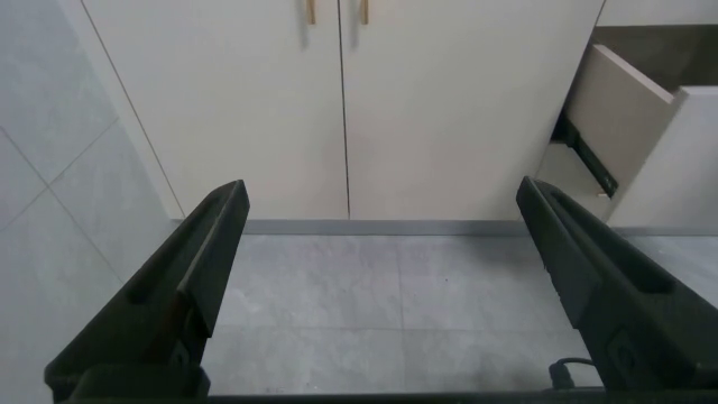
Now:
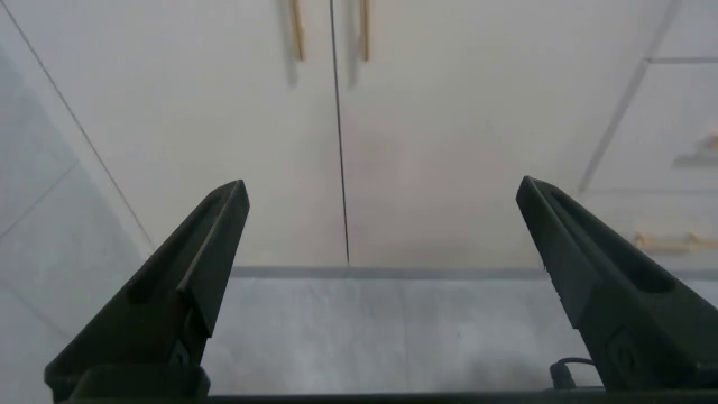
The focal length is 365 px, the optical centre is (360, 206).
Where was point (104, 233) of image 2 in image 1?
[137, 182]
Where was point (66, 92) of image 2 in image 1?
[116, 52]
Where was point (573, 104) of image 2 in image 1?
[537, 63]
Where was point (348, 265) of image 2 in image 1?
[349, 217]
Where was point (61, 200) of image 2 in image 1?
[105, 146]
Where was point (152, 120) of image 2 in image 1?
[185, 77]
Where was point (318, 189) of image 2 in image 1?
[323, 142]
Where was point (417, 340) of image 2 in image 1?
[410, 285]
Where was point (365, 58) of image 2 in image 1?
[365, 21]
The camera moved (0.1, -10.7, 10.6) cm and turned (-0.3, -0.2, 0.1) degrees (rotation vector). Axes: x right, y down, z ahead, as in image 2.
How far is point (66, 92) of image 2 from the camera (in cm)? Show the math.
Same point in image 1: (116, 52)
Lens distortion: small
Without the rotation = (116, 52) rotated by (0.3, 0.2, -0.1) degrees = (117, 51)
Shift in x = 117 - 66 = 51 px
Pixels from centre = 117 - 360 = -243 px
Depth = (focal length × move right - pixels from centre × move ahead) / shift = (365 × 0.1 - (-243) × 10.6) / 51 = (36.5 - (-2575.8)) / 51 = 2612.3 / 51 = 51.2 cm
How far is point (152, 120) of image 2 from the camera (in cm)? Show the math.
Same point in image 1: (185, 77)
Lens distortion: small
Without the rotation = (185, 77) rotated by (0.3, 0.2, -0.1) degrees = (186, 75)
Shift in y = 75 - 120 = -45 px
Pixels from centre = 75 - 206 = -131 px
Depth = (focal length × move down - pixels from centre × move ahead) / shift = (365 × (-10.7) - (-131) × 10.6) / (-45) = (-3905.5 - (-1388.6)) / (-45) = -2516.9 / (-45) = 55.9 cm
